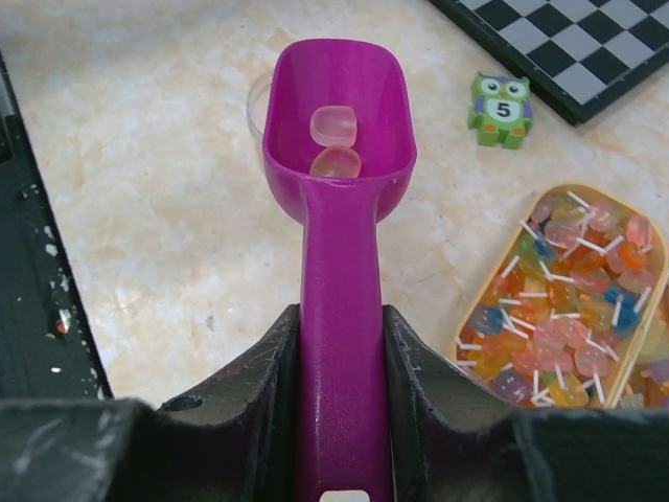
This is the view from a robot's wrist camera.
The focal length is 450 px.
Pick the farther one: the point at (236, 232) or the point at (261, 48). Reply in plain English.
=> Farther: the point at (261, 48)
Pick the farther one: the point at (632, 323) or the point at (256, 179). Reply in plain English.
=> Farther: the point at (256, 179)
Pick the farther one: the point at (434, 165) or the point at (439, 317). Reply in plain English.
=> Farther: the point at (434, 165)
